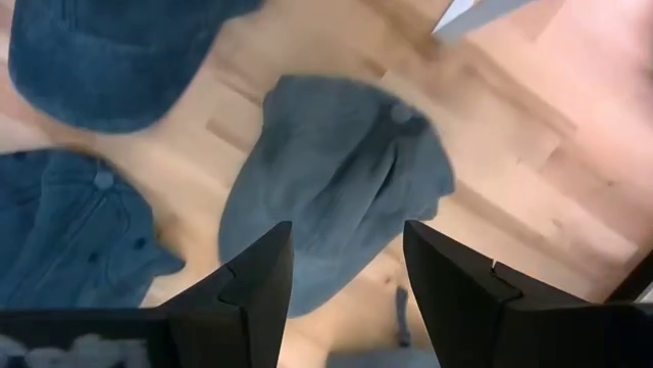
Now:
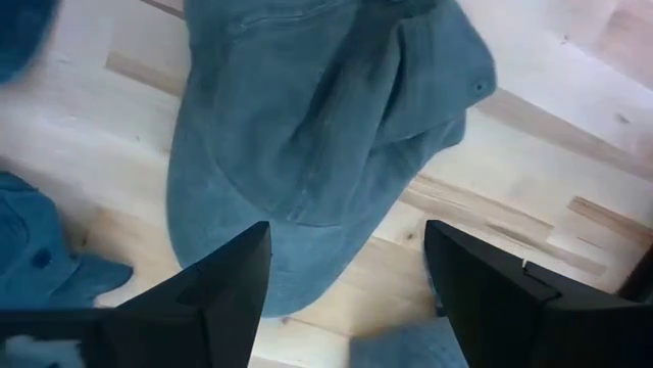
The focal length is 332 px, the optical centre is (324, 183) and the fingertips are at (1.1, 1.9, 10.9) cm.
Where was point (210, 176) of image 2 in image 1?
[257, 209]
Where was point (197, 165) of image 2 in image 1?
[249, 200]
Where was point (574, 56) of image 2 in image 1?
[525, 173]
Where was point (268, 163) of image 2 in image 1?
[298, 210]
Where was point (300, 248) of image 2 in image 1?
[307, 270]
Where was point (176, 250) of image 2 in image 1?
[219, 256]
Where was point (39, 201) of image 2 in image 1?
[142, 204]
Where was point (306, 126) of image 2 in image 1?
[327, 191]
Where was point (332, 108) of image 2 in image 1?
[345, 182]
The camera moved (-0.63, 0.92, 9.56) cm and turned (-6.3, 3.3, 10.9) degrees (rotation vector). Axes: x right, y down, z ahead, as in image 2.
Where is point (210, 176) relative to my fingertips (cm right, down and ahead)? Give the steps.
Match in image 1: (257, 209)
Lens distortion: small
With the camera's turn undone = (257, 209) rotated by (6.3, -3.3, -10.9) degrees = (240, 187)
Disparity in x = 240 - 210 = 30 px
Pixels from centre = 240 - 324 = -84 px
Depth = (focal length * move right - pixels from centre * move ahead) / disparity = (332 * (-0.63) - (-84) * 9.56) / 30 = (-209.16 - (-803.04)) / 30 = 593.88 / 30 = 19.8 cm
Right of the camera = (x - centre x) * depth / focal length = (210 - 324) * 19.8 / 332 = -6.8 cm
Down from the camera = (y - centre y) * depth / focal length = (176 - 183) * 19.8 / 332 = -0.4 cm
Offset = (right, down, depth) - fingertips = (-6.8, -0.4, 19.8) - (1.1, 1.9, 10.9) = (-7.9, -2.3, 8.9) cm
Would the fingertips close on that exact spot? no
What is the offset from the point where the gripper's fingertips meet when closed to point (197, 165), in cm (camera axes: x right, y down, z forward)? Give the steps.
Match in image 1: (249, 200)
Lens distortion: small
With the camera's turn undone = (249, 200) rotated by (6.3, -3.3, -10.9) degrees = (230, 180)
Disparity in x = 230 - 197 = 33 px
Pixels from centre = 230 - 324 = -94 px
Depth = (focal length * move right - pixels from centre * move ahead) / disparity = (332 * (-0.63) - (-94) * 9.56) / 33 = (-209.16 - (-898.64)) / 33 = 689.48 / 33 = 20.9 cm
Right of the camera = (x - centre x) * depth / focal length = (197 - 324) * 20.9 / 332 = -8.0 cm
Down from the camera = (y - centre y) * depth / focal length = (165 - 183) * 20.9 / 332 = -1.1 cm
Offset = (right, down, depth) - fingertips = (-8.0, -1.1, 20.9) - (1.1, 1.9, 10.9) = (-9.1, -3.0, 10.0) cm
Would the fingertips close on that exact spot? no
